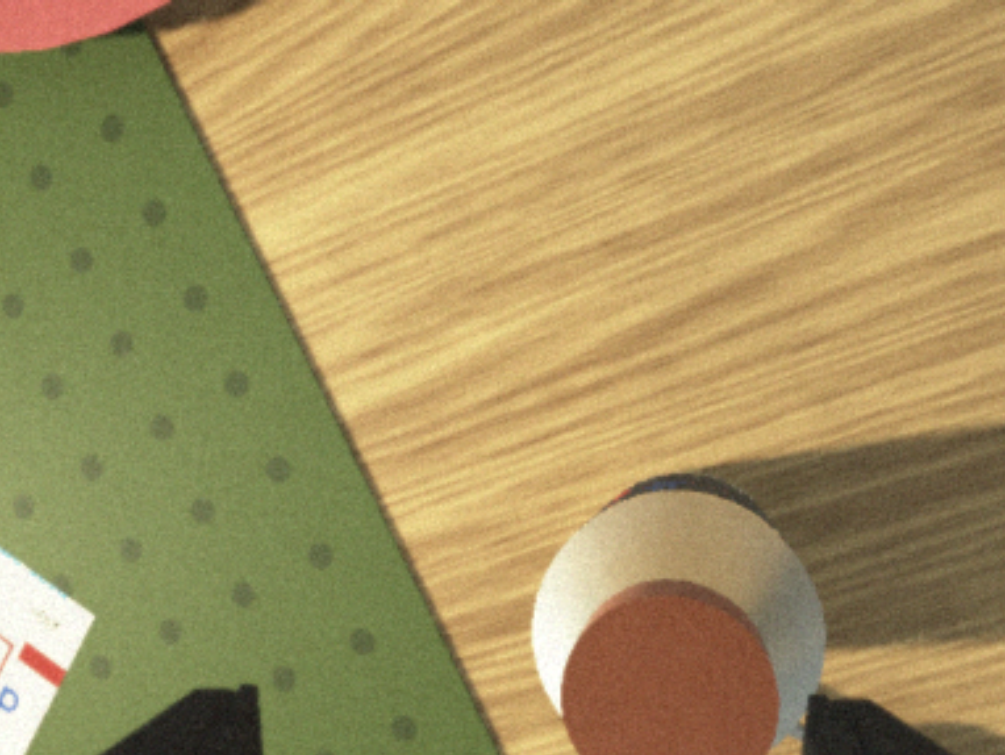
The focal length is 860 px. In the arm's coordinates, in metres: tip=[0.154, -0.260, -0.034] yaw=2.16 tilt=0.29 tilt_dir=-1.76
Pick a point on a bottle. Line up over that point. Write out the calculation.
Bottle: at (672, 645)
Going straight down, the gripper lands at: (566, 666)
Error right in the picture ≈ 0.015 m
Error up in the picture ≈ 0.004 m
Picture right, in the arm's axes = (cos(yaw), sin(yaw)) = (cos(2.16), sin(2.16)) = (-0.556, 0.831)
Picture up, in the arm's axes = (-sin(yaw), cos(yaw)) = (-0.831, -0.556)
Move = error right × picture right + error up × picture up = 0.015 × (-0.556, 0.831) + 0.004 × (-0.831, -0.556) = (-0.012, 0.010) m
Goal = tip + move = (0.154, -0.260) + (-0.012, 0.010) = (0.142, -0.250) m
Distance to move = √((-0.012)² + 0.010²) = 0.016 m
Lined up already (within 0.02 m)? 0.016 < 0.02, so yes
